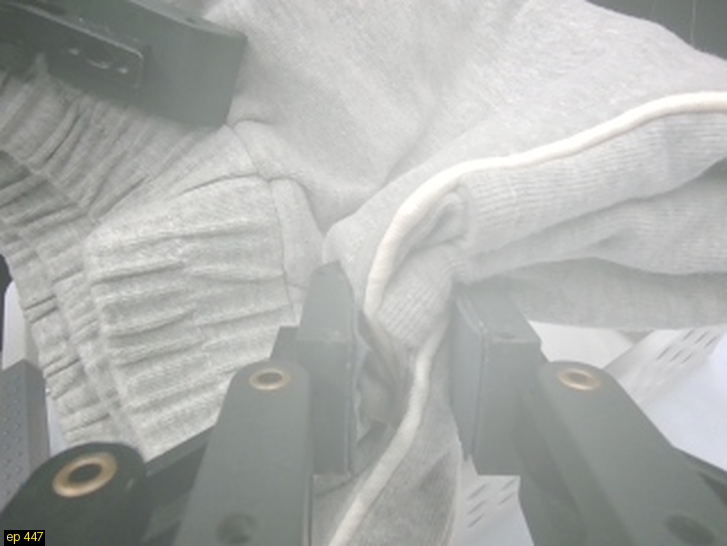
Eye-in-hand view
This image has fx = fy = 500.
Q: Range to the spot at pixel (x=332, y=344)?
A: 0.064 m
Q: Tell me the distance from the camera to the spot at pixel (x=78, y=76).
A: 0.102 m
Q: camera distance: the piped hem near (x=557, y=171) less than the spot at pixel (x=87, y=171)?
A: yes
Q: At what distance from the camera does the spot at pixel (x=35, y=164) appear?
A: 0.108 m
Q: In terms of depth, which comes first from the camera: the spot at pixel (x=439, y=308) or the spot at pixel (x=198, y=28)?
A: the spot at pixel (x=439, y=308)
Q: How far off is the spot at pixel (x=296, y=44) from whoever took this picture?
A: 0.106 m
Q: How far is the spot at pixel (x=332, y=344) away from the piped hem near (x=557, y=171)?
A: 0.038 m
